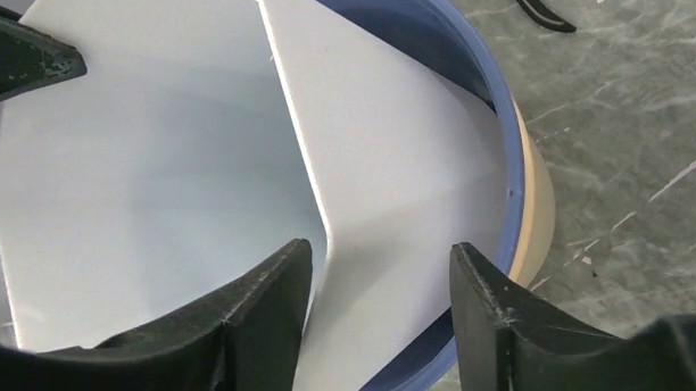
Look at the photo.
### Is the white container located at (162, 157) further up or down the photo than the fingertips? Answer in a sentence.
The white container located at (162, 157) is further up in the photo.

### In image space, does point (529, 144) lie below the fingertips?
No.

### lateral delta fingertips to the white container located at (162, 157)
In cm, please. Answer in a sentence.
To line the gripper up with the white container located at (162, 157), it needs to move 12.4 centimetres to the left.

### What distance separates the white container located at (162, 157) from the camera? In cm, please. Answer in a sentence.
Looking through the camera, the white container located at (162, 157) is about 26.6 centimetres away.

